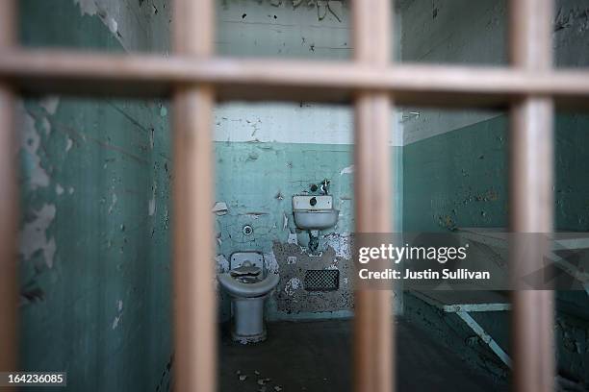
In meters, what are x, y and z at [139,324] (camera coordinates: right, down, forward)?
(-0.61, 0.50, 1.39)

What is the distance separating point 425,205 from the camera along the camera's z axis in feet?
9.30

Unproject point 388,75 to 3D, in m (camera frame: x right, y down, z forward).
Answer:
(0.11, -0.14, 0.42)

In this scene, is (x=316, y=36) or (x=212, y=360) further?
(x=316, y=36)

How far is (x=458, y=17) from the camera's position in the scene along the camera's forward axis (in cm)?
238

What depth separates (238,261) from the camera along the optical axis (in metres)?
2.93

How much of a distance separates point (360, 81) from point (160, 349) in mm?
1739

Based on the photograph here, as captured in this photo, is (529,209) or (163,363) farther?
(163,363)

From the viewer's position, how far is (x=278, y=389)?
6.61ft

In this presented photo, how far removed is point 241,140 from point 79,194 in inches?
86.3

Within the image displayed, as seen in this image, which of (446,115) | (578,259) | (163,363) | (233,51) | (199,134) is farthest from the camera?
(233,51)

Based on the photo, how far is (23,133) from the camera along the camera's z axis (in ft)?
2.05

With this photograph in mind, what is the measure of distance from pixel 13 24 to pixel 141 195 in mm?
1099

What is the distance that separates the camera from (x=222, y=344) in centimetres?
267

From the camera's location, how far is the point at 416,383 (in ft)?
6.72

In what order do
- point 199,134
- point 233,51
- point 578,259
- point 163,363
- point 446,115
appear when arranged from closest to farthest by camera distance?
point 199,134 < point 578,259 < point 163,363 < point 446,115 < point 233,51

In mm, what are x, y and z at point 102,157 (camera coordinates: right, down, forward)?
(-539, -109, 999)

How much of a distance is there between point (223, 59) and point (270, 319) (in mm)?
2955

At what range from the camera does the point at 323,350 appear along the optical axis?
2541mm

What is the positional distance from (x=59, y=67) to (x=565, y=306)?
2.00 m

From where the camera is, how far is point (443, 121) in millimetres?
2578

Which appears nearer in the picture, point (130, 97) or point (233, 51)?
point (130, 97)

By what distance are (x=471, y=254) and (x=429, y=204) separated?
607 mm
